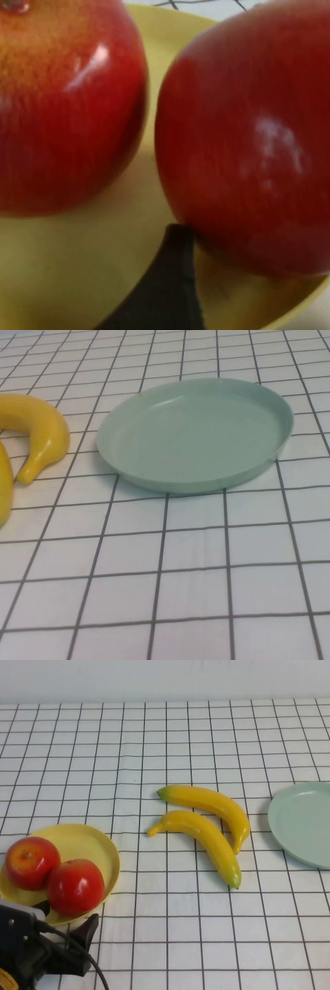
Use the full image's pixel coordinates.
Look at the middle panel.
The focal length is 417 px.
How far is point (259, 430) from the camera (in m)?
0.413
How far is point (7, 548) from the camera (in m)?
0.315
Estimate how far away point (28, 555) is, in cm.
30.9
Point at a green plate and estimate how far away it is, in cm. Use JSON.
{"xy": [194, 434], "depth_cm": 41.6}
